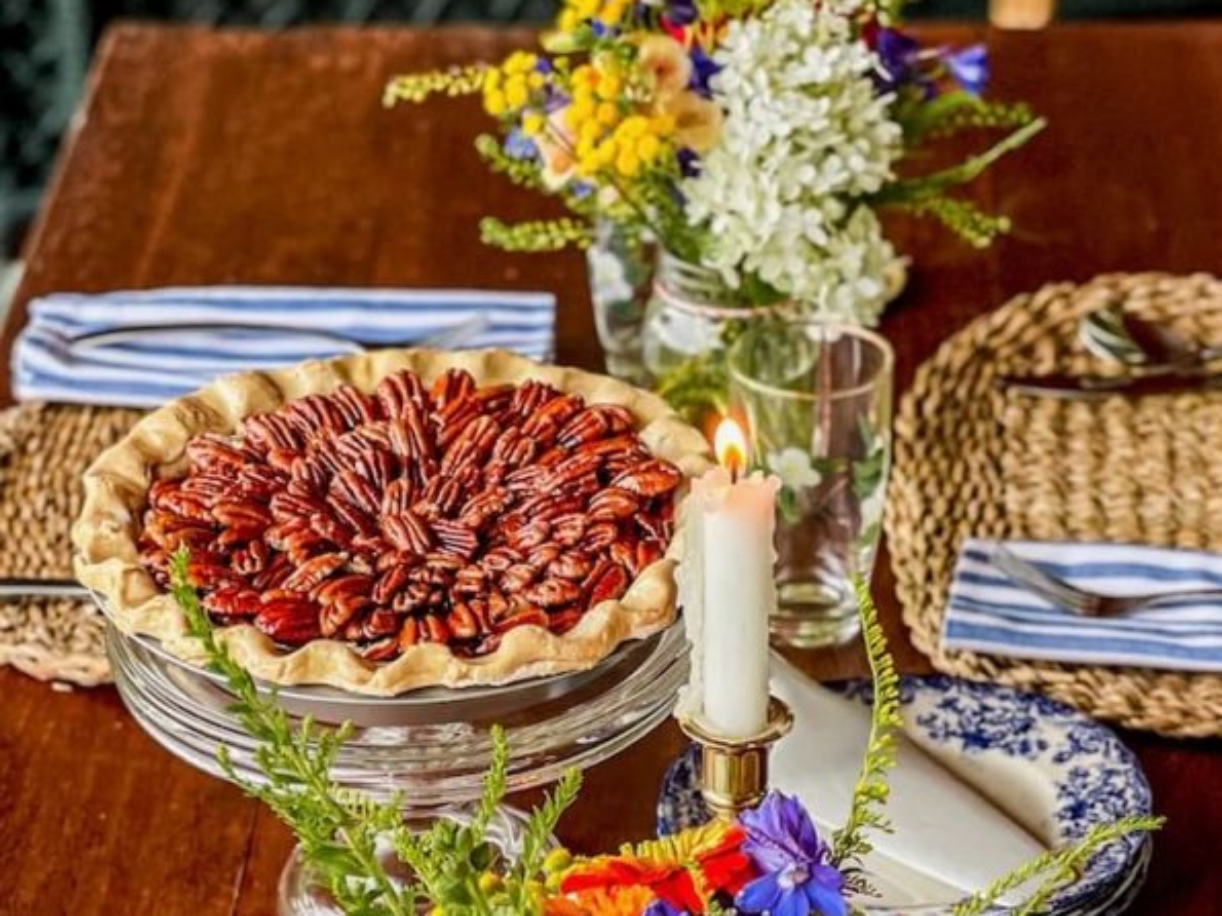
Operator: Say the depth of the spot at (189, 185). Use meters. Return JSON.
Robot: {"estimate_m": 2.09}
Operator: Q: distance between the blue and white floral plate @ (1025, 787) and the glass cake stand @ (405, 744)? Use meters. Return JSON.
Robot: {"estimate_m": 0.26}
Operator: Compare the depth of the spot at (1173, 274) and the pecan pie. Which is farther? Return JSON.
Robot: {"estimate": "spot at (1173, 274)"}
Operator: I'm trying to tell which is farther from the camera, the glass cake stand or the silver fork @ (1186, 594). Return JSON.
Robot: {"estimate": "silver fork"}
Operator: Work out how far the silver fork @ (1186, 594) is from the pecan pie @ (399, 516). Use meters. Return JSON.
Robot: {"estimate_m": 0.35}
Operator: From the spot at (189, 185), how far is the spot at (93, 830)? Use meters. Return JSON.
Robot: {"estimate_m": 0.56}
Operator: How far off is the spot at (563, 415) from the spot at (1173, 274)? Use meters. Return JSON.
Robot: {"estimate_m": 0.45}
